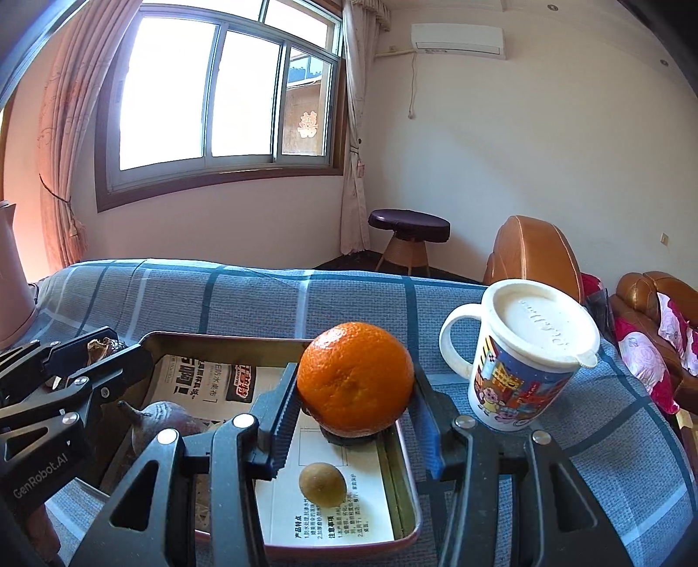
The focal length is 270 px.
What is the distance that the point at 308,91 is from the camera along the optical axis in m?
1.57

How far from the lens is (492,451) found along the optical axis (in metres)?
0.06

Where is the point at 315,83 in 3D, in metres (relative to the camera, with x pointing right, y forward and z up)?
(-0.288, 1.582, 1.701)

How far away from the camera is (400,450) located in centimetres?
12.6

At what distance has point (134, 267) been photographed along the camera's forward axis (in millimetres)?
269

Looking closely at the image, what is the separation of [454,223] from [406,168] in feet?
2.10

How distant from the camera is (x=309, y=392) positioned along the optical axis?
0.310 ft

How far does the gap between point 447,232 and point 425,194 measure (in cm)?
55.7

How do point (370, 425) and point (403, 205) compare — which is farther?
point (403, 205)

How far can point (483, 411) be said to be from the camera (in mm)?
186

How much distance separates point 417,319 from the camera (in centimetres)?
25.1

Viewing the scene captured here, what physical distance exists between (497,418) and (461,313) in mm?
91

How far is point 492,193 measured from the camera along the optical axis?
72.84 inches

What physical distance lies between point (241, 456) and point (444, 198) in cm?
235.5

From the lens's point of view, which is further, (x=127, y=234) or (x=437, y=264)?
(x=437, y=264)

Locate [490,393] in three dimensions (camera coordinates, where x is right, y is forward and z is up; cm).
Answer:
(10.3, 17.0, -6.8)

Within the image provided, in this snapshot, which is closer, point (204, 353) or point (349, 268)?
point (204, 353)
